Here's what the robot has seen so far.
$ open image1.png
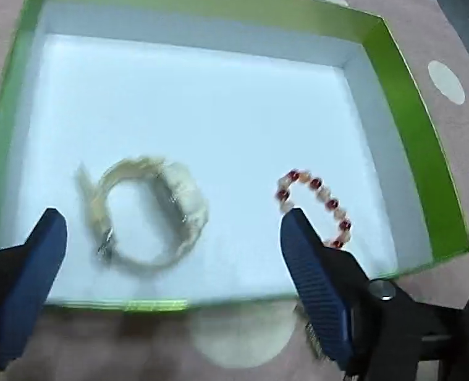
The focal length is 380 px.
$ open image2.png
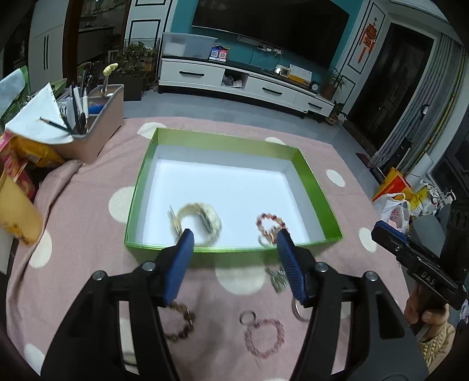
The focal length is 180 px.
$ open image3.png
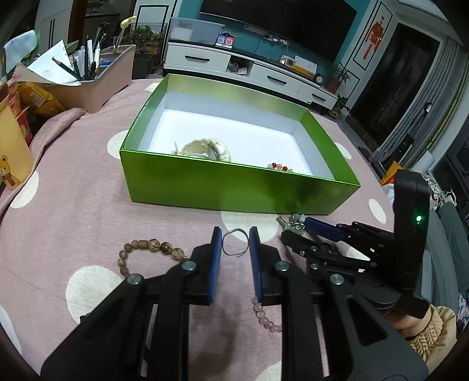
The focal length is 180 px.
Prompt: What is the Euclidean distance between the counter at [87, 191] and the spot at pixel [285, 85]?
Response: 200.3 cm

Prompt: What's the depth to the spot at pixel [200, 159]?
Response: 13.8 cm

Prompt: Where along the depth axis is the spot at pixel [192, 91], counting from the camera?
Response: 27.6 cm

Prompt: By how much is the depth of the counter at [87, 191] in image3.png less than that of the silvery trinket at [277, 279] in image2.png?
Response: 7.1 cm

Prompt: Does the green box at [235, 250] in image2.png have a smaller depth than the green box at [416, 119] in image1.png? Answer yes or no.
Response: Yes

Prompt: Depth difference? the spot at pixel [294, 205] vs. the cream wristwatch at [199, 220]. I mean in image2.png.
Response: 7.6 cm

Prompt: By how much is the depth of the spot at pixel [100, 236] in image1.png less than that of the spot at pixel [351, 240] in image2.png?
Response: 12.0 cm

